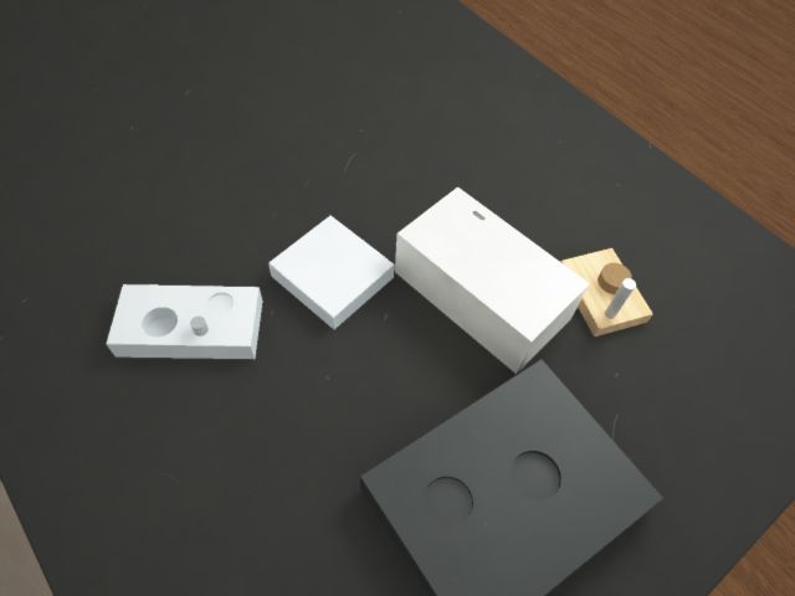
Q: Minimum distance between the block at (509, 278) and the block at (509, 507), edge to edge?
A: 0.8 cm
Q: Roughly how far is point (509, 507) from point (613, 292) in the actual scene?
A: 21.4 cm
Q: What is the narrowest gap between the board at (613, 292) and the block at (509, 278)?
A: 1.2 cm
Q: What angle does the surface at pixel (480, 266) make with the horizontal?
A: 0 deg
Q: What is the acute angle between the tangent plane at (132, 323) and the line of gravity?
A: 90 deg
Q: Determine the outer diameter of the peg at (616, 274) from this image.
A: 2.6 cm
